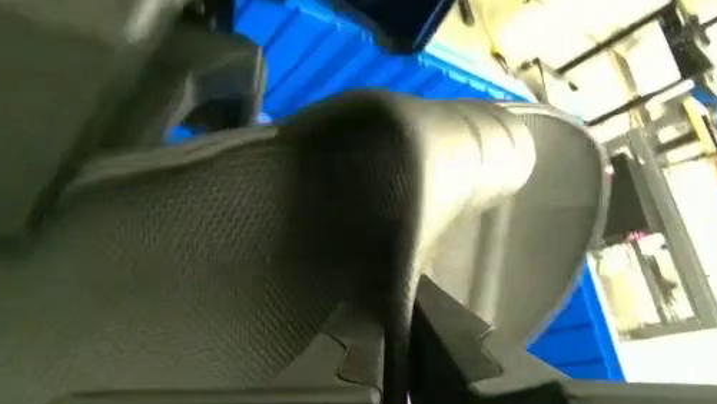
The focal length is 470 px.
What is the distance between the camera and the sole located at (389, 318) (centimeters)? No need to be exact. 8
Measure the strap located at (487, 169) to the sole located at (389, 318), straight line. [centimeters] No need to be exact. 5
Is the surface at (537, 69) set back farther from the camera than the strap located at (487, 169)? yes
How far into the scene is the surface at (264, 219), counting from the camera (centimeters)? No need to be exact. 11
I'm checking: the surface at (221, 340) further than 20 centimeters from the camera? no
